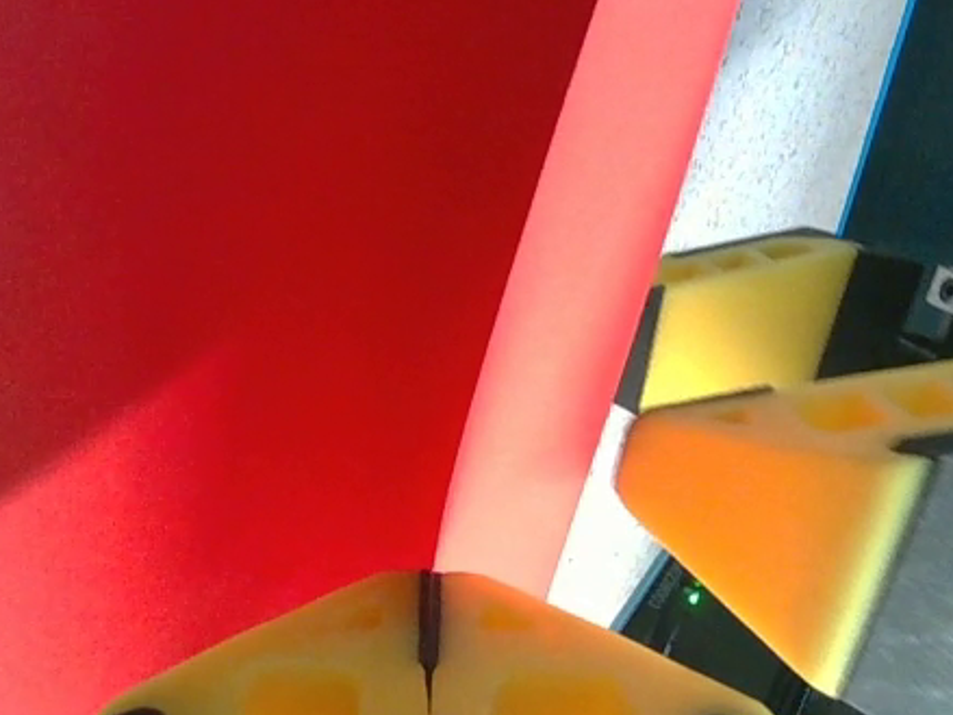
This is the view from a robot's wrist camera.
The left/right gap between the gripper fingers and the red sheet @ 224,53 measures 2.0 cm to the left.
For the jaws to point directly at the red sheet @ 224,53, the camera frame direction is up.
